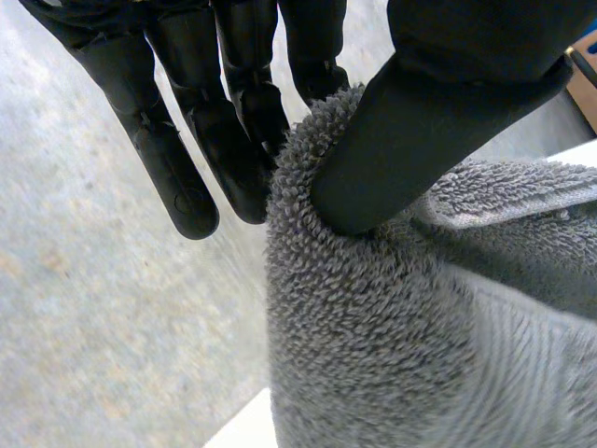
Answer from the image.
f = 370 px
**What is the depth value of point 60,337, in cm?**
58.5 centimeters

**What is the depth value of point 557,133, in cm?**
119.7 centimeters

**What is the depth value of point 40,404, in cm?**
56.0 centimeters

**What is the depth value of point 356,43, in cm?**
92.6 centimeters

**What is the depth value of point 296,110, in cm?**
82.7 centimeters

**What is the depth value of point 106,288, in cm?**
62.2 centimeters

